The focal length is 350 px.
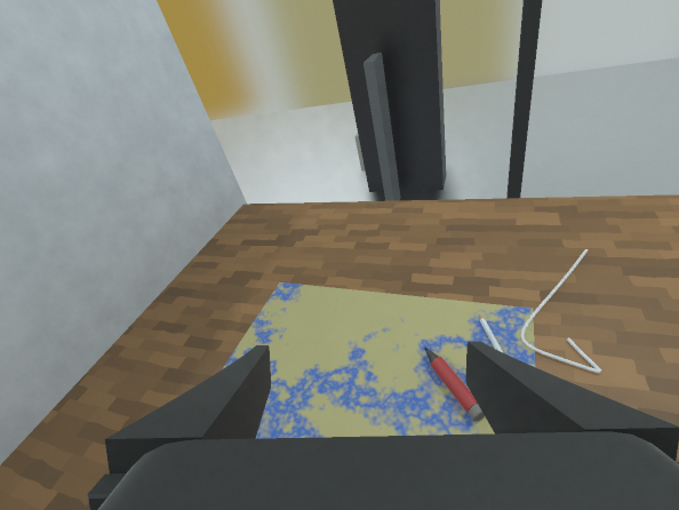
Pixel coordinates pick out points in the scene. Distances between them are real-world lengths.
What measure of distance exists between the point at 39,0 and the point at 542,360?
80.2cm

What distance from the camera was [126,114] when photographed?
1.992 feet

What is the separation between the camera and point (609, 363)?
0.39m

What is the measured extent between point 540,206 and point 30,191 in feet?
2.60

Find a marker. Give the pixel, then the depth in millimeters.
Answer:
[455,385], 388 millimeters

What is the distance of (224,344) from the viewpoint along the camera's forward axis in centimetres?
53.8

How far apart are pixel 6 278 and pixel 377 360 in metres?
0.49

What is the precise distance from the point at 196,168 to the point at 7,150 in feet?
1.06

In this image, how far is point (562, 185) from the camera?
7.389 ft

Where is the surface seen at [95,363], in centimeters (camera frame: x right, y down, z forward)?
(-39.4, 17.5, 57.1)

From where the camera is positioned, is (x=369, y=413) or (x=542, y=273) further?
(x=542, y=273)

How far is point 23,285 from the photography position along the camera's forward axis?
480 millimetres

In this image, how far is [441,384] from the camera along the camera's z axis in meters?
0.41

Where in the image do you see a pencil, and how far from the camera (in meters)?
[489, 334], 0.440 meters

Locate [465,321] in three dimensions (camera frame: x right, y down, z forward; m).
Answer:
(0.171, 0.091, 0.471)

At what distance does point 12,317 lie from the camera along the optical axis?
1.539 ft

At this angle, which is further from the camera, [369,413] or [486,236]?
[486,236]

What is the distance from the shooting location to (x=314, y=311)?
0.55 m

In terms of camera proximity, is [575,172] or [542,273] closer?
[542,273]
